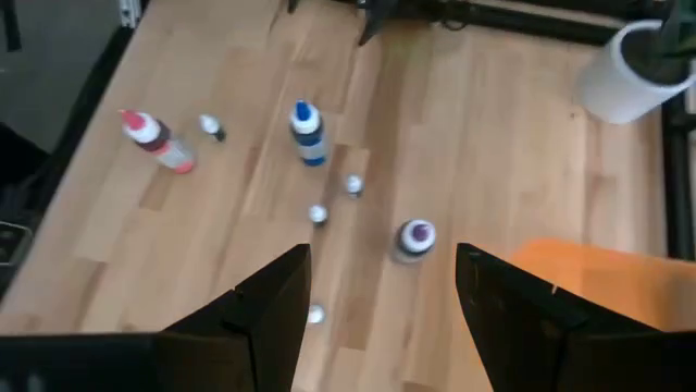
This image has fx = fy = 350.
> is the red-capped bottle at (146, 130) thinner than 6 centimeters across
Yes.
